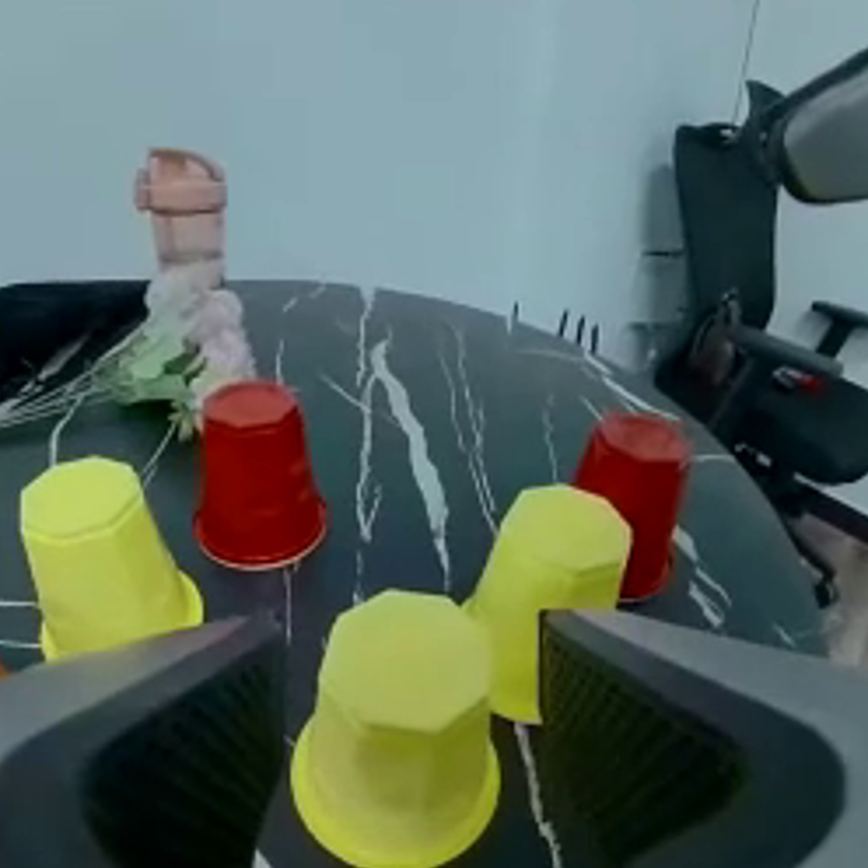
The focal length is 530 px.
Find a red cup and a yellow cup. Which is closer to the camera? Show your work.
Red cup: at (260, 516), depth: about 25.0 cm
Yellow cup: at (390, 771), depth: about 12.1 cm
Depths: 12.1 < 25.0
Closer to the camera: yellow cup
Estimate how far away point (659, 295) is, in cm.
139.8
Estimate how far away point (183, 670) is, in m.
0.067
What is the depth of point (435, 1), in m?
0.782
